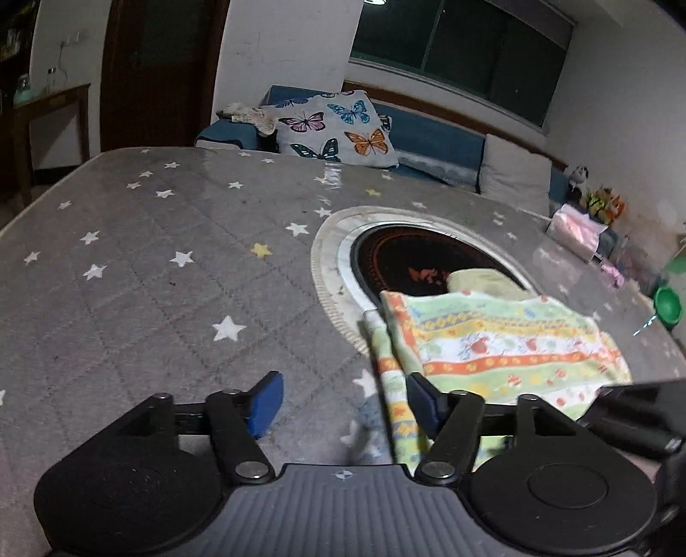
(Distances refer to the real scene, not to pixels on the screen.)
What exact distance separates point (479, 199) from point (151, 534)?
706mm

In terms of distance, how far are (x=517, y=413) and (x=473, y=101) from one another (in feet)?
9.07

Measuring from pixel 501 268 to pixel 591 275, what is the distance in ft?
0.93

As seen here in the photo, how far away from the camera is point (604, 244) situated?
161.3 cm

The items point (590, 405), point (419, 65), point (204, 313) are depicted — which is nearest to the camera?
point (590, 405)

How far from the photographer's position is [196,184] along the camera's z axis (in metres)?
0.38

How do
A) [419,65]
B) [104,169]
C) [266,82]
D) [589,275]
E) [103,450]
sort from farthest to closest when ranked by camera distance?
[419,65], [266,82], [589,275], [104,169], [103,450]

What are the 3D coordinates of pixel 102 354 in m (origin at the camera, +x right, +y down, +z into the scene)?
(-0.165, 0.036, 0.168)

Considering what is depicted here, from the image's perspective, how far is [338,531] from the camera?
44mm

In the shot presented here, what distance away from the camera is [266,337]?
21.8 cm

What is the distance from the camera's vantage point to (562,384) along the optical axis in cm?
21.3

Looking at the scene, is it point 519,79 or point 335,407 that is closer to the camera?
point 335,407

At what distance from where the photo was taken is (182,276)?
0.795 feet

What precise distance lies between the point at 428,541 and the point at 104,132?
8.274 ft

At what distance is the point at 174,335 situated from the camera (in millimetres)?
197

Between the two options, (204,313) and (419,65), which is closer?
(204,313)

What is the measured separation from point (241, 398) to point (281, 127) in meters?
1.51

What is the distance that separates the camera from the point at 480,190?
1.85 metres

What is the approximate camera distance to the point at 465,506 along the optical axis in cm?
4.9

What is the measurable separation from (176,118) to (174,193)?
1884 mm

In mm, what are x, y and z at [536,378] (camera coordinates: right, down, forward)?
(149, 61, 215)

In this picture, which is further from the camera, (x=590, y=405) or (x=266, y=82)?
(x=266, y=82)

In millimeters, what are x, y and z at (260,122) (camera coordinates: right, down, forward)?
(-394, -826, 1267)
